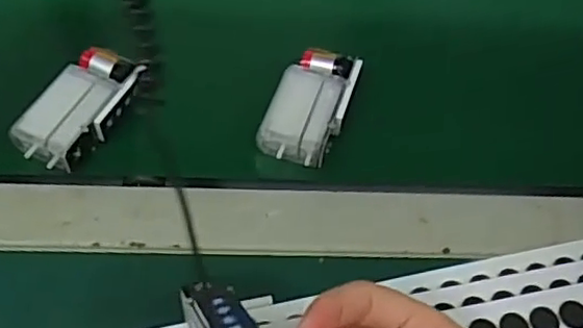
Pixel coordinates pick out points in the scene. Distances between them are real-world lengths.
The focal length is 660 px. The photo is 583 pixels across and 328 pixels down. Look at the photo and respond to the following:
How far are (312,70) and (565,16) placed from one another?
1.447ft

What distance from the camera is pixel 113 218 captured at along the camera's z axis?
356mm

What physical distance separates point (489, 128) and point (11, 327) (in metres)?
0.607

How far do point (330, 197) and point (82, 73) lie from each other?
16.1cm

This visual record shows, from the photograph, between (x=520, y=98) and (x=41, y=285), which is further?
(x=520, y=98)

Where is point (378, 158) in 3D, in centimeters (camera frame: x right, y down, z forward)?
(11.2, -0.7, 85.4)

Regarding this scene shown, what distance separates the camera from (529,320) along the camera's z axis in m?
0.334

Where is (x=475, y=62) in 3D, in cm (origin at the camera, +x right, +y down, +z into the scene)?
(22.5, -12.3, 81.7)

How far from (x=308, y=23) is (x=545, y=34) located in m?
0.291

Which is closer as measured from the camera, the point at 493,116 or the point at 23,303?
the point at 23,303

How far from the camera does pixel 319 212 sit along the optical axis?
1.213 feet

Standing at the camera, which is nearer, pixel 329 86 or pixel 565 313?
pixel 565 313

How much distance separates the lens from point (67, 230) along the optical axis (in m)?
0.349

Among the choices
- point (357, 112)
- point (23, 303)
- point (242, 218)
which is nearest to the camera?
point (23, 303)

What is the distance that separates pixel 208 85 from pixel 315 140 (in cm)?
55.2

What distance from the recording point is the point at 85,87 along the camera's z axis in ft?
1.253

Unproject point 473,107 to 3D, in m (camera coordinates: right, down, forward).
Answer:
(0.220, -0.068, 0.808)

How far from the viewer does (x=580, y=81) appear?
723 millimetres

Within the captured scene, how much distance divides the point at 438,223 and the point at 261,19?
0.562m

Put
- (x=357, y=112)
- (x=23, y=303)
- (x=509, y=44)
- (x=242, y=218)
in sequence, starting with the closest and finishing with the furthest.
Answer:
(x=23, y=303), (x=242, y=218), (x=509, y=44), (x=357, y=112)

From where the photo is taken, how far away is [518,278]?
1.146ft

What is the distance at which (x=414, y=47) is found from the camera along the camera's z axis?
83.3 centimetres

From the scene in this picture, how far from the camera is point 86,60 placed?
388 mm
